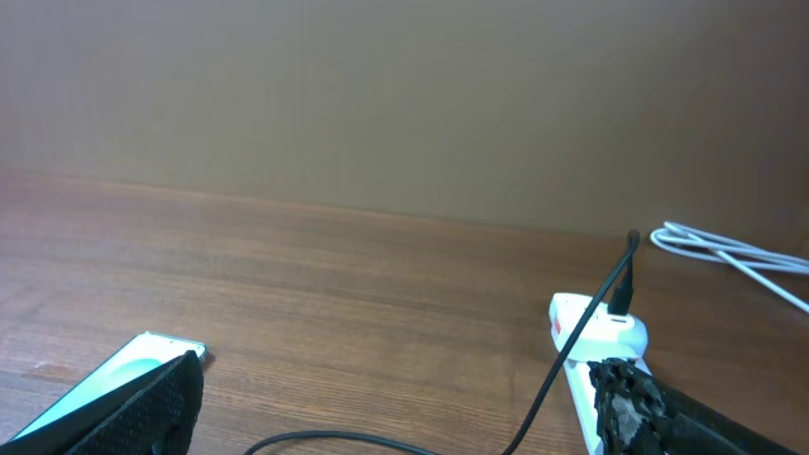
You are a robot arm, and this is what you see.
The phone: still ahead of the fingertips after they advance 30 cm in the direction they face? Answer yes or no. no
sideways offset the phone vs gripper
Report lengths in centimeters. About 20.7 cm left.
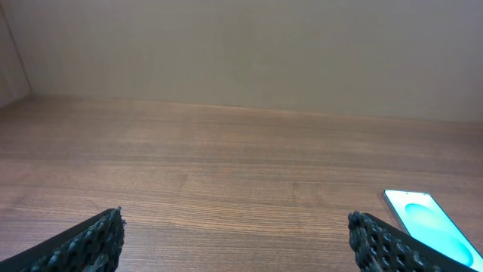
The phone: still ahead of the fingertips after they advance 40 cm in the direction they face? Answer yes or no. no
sideways offset the phone vs gripper
Report lengths in centimeters. About 24.4 cm right.
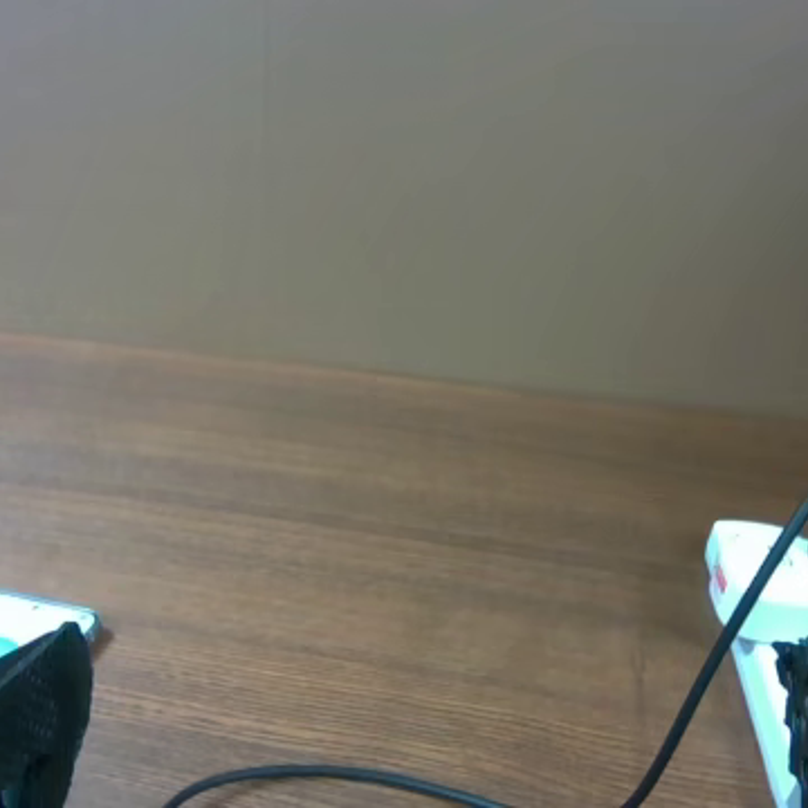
The phone: still ahead of the fingertips after they advance 50 cm in the direction they face? Answer yes or no. no
sideways offset the phone vs gripper
Report lengths in centimeters. About 20.7 cm left.
